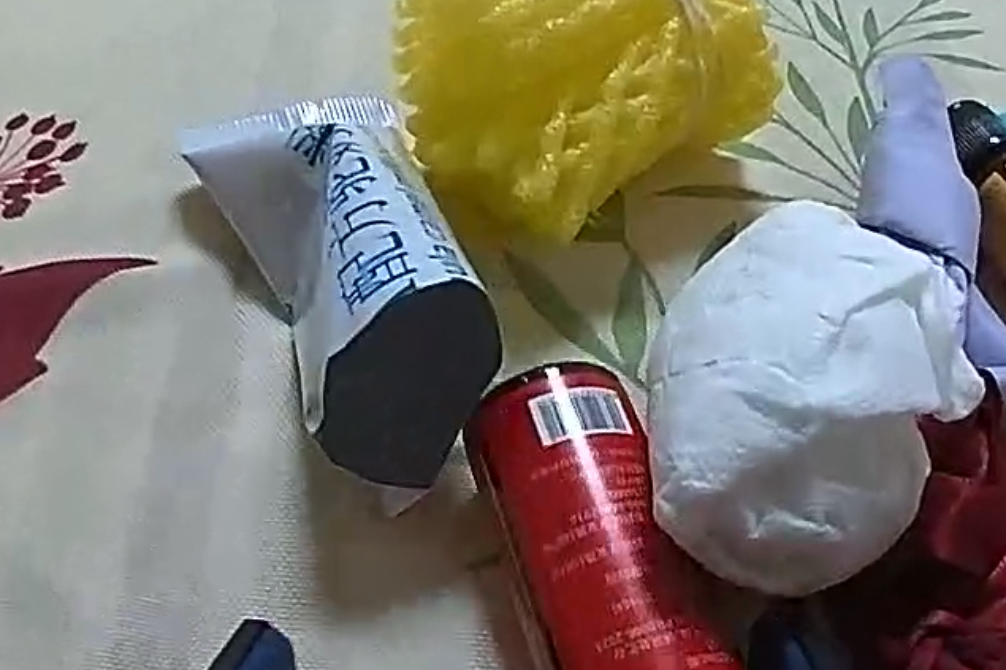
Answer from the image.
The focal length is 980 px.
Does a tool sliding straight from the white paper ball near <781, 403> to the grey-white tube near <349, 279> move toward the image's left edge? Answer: yes
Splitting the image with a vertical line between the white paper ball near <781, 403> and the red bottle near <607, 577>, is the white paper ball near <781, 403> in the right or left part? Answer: right
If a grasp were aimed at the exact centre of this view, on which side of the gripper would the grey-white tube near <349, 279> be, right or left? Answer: left
